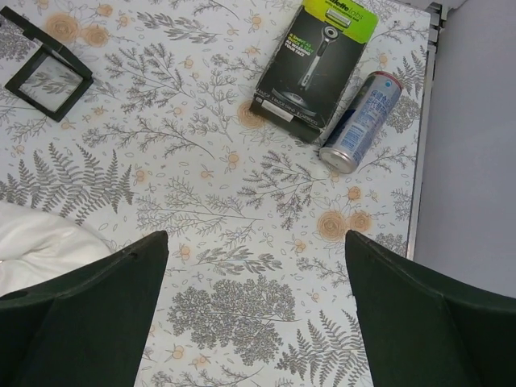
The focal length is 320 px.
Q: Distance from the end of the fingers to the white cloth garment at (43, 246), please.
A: 0.324 m
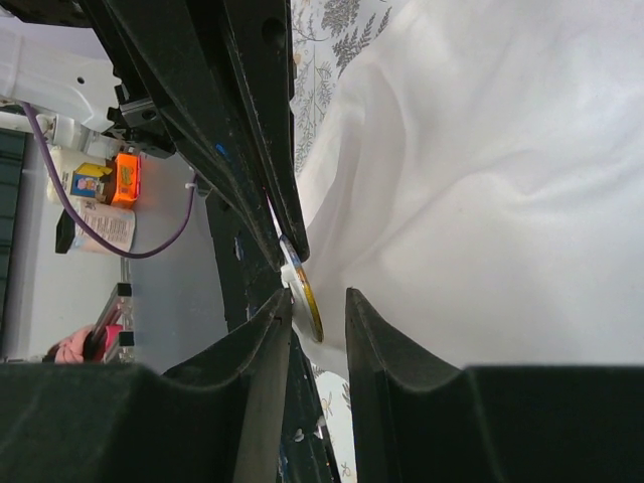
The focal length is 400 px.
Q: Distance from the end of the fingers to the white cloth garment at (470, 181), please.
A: 0.137 m
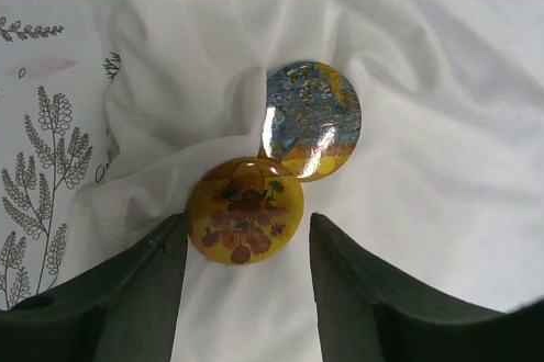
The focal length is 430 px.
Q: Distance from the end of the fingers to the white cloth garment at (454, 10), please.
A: 0.121 m
